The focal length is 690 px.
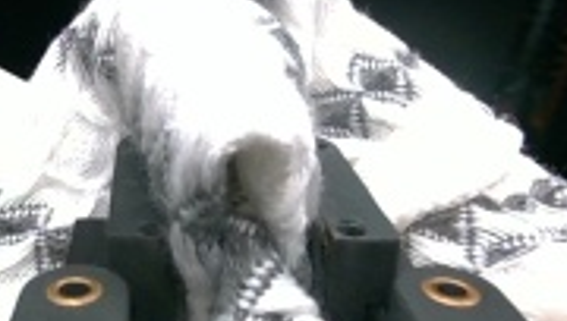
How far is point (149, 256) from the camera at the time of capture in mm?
76

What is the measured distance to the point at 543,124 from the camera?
222.0 centimetres

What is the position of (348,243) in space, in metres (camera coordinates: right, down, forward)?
(0.007, 0.009, 0.076)

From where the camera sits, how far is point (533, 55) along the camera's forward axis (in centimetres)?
214.2

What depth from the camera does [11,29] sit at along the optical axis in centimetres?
125.4

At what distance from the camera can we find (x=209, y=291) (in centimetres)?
7.8

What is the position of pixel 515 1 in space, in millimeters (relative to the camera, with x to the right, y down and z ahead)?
(545, -385, 1757)

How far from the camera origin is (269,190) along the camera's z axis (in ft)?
0.253

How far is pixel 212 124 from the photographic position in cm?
7.4

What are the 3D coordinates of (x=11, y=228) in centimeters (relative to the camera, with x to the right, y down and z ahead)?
(-3.9, 1.0, 9.4)

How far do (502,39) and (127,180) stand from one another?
1838mm

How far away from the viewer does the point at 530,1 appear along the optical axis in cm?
175.6

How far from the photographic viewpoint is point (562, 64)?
2.173 m
